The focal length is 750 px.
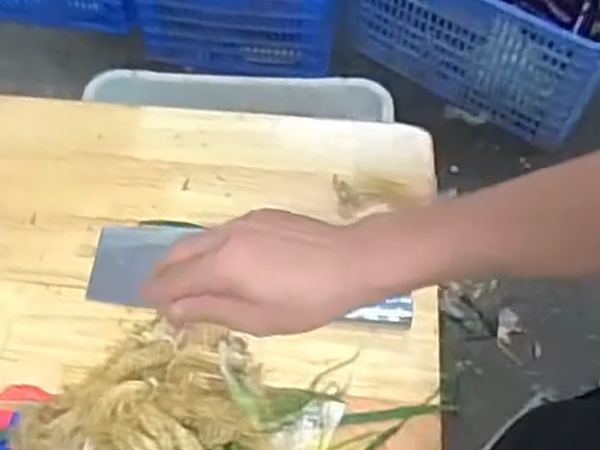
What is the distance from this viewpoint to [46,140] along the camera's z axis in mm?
838

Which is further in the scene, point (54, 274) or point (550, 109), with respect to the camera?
point (550, 109)

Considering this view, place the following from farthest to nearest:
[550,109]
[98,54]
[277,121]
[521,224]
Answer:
[98,54] → [550,109] → [277,121] → [521,224]

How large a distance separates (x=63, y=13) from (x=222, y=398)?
4.895 feet

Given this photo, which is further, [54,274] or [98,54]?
[98,54]

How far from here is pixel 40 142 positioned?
83.7 cm

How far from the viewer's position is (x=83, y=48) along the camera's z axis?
1804 millimetres

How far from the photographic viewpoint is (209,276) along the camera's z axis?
1.596 ft

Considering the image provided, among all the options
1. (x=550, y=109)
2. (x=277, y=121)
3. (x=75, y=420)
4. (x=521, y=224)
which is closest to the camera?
(x=521, y=224)

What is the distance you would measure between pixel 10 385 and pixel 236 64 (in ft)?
4.019

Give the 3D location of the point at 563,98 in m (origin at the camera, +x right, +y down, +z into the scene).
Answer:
(0.545, -0.266, 1.577)

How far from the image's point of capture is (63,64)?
175.7cm

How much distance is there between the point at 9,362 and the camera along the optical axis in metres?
0.721

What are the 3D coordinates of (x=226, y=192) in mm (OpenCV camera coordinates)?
(-79, -37, 806)

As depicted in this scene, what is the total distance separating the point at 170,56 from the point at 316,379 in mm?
1231

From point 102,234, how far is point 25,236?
0.084 metres

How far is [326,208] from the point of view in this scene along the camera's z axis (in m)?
0.804

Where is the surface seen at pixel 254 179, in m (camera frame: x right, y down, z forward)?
(-0.050, -0.050, 0.813)

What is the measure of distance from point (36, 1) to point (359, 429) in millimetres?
1554

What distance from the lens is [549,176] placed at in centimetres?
46.1

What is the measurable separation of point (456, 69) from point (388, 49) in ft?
0.549

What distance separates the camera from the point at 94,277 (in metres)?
0.763

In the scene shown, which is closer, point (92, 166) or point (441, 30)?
point (92, 166)
